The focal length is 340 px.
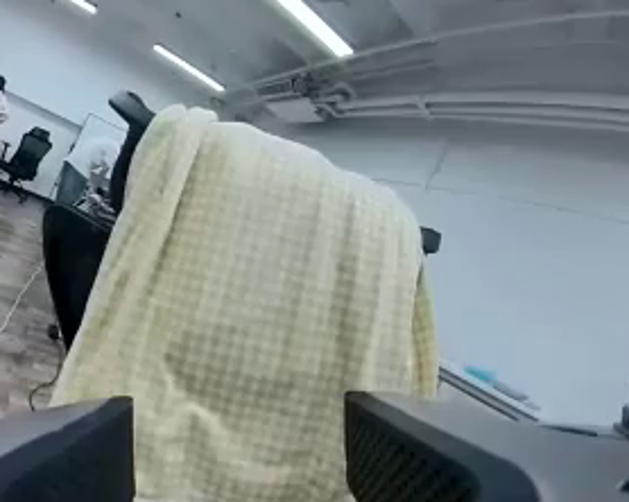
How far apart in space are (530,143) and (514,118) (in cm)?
39.1

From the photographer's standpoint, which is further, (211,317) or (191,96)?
(191,96)

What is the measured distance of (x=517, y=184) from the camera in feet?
9.016

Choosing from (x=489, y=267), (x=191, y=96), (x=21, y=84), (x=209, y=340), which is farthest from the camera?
(x=191, y=96)

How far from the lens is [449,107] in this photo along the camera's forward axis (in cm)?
285.1

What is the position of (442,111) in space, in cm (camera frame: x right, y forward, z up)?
(117.8, 292.7, 122.4)

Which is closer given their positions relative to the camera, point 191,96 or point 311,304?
point 311,304

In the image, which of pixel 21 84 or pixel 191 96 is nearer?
pixel 21 84

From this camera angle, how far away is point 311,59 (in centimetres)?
386.4

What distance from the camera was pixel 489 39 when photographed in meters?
2.735

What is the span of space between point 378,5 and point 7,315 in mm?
3989

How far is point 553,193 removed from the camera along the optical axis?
252.7 cm

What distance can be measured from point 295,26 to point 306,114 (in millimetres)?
1254

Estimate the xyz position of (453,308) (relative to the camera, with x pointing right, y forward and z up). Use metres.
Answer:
(1.144, 2.783, -0.472)

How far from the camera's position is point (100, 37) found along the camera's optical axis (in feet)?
13.021

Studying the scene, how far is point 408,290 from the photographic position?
7.31 inches

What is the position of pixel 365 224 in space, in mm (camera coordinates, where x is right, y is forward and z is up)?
(27, 183, 14)

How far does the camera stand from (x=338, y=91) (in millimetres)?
3828

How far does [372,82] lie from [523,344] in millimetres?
3202

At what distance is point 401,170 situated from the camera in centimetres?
357.4

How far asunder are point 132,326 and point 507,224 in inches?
120.76

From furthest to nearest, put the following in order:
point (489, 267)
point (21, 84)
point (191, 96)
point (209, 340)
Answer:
point (191, 96)
point (21, 84)
point (489, 267)
point (209, 340)
